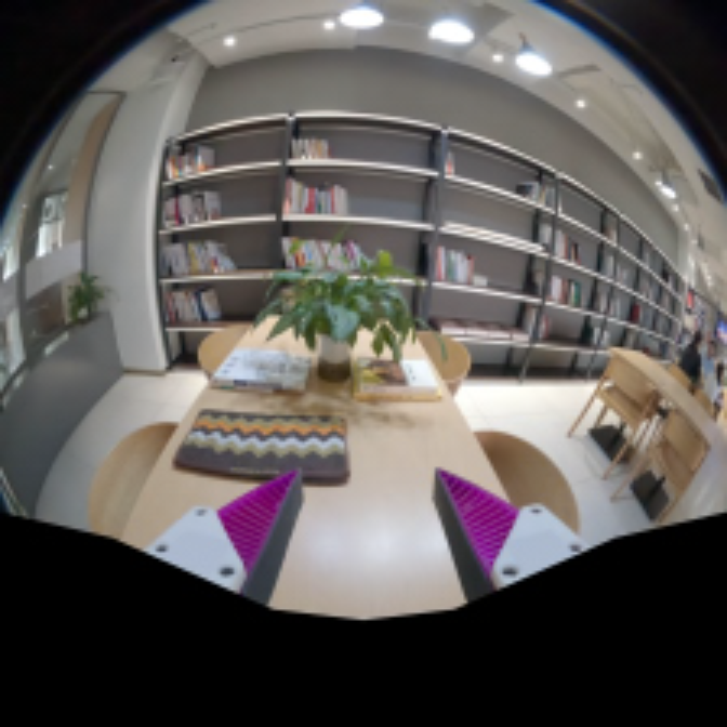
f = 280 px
> Tell me the distance from the viewpoint to the spot at [261, 303]. Give it in feet. Format: JSON
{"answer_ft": 7.2}
> Tell me the distance from the viewpoint to the spot at [124, 355]. Give it in feet. Format: JSON
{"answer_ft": 6.3}
> Tell me the distance from the viewpoint to the spot at [462, 329]. Give it in feet. Format: JSON
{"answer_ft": 7.0}
> Tell me the distance from the viewpoint to the spot at [595, 303]. Give it in feet. Format: JSON
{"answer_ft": 7.6}
> Tell me the distance from the viewpoint to the spot at [530, 254]. Give it in feet. Format: JSON
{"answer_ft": 6.9}
> Tell me the distance from the viewpoint to the spot at [371, 137]. Give it in feet. Format: JSON
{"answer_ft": 5.4}
> camera to the spot at [163, 209] distance pls
Give it in feet. Format: JSON
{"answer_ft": 5.1}
